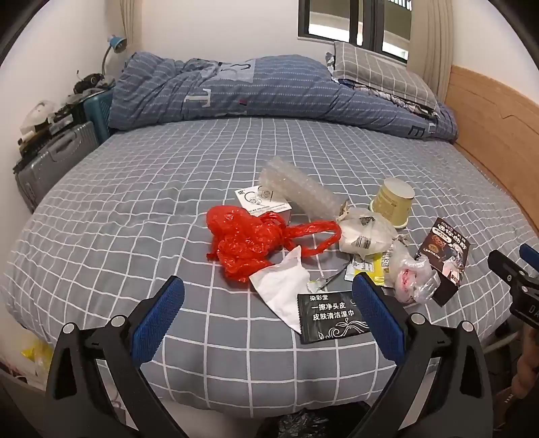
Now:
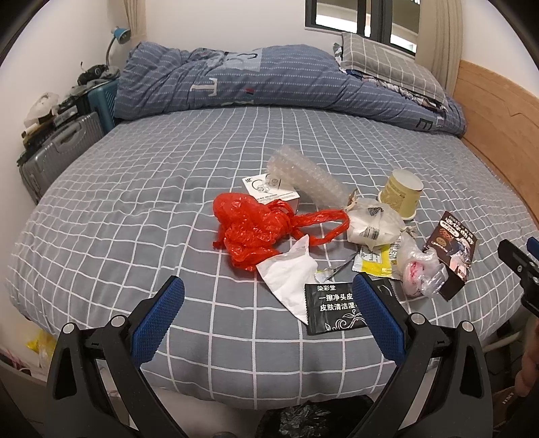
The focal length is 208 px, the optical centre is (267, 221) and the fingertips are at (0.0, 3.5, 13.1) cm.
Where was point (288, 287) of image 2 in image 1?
[281, 298]
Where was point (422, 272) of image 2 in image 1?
[414, 279]
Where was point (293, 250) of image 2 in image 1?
[285, 261]
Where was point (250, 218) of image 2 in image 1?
[243, 231]
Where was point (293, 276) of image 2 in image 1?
[286, 287]
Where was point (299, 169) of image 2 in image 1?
[291, 181]
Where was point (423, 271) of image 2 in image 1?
[416, 278]
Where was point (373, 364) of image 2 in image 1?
[367, 371]
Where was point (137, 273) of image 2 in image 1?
[132, 284]
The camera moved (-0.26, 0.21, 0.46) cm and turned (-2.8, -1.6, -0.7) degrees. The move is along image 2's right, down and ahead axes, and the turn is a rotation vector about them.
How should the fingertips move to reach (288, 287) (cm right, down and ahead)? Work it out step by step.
Same point in image 1: (281, 298)
Lens distortion: small
Without the rotation = (281, 298) rotated by (2.8, 1.6, 0.7) degrees = (286, 287)
Shift in x = 286 − 288 = -2 px, too small to triangulate
Depth by eye ≈ 22.6 cm
Right of the camera ≈ 2.4 cm
Down from the camera ≈ 7.5 cm
Offset = (right, down, depth) − fingertips = (2.4, 7.5, 22.6) − (0.0, 3.5, 13.1) = (2.4, 4.0, 9.5) cm
Between the fingers? no
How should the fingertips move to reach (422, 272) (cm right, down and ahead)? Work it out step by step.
Same point in image 1: (414, 279)
Lens distortion: too large to triangulate
Depth by eye ≈ 19.4 cm
Right of the camera ≈ 18.7 cm
Down from the camera ≈ 6.1 cm
Offset = (right, down, depth) − fingertips = (18.7, 6.1, 19.4) − (0.0, 3.5, 13.1) = (18.7, 2.6, 6.3) cm
Between the fingers? no
